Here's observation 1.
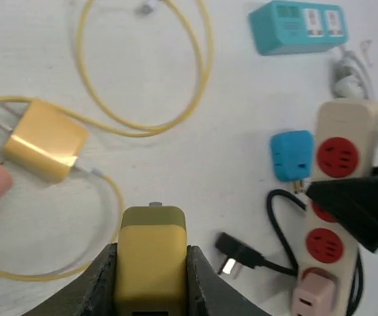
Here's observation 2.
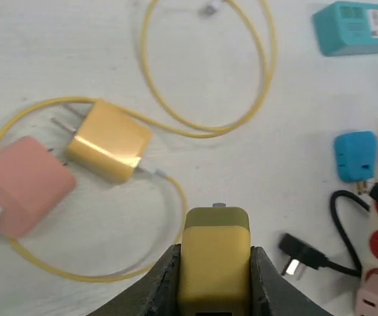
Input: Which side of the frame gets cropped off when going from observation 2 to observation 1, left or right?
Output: left
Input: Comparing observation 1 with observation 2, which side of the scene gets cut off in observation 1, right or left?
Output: left
